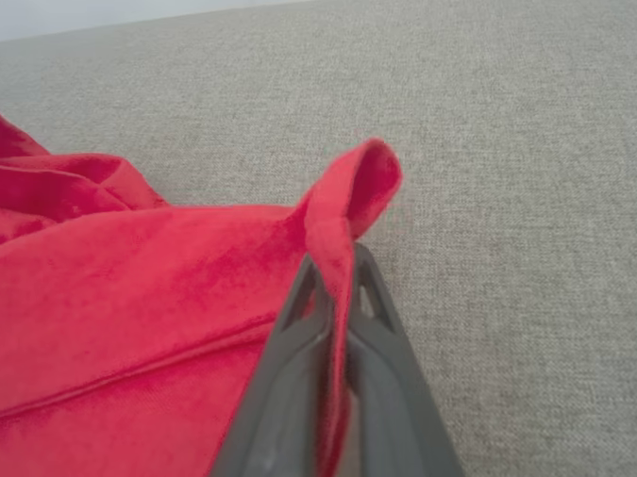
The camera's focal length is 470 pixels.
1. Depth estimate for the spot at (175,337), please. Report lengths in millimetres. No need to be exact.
116 mm from the camera.
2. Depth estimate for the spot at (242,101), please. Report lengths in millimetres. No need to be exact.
231 mm from the camera.
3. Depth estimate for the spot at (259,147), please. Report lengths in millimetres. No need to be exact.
202 mm from the camera.
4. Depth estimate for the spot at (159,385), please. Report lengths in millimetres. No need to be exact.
115 mm from the camera.
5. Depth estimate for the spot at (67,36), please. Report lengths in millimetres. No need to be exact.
386 mm from the camera.
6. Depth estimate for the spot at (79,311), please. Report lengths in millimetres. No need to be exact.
122 mm from the camera.
